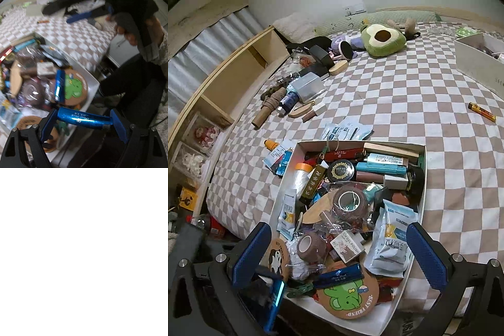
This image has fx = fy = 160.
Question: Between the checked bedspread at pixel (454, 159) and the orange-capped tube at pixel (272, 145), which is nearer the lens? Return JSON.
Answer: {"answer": "checked bedspread"}

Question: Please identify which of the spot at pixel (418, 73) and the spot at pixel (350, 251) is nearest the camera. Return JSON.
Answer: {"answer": "spot at pixel (350, 251)"}

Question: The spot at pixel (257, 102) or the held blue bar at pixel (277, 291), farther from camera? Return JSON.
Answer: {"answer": "spot at pixel (257, 102)"}

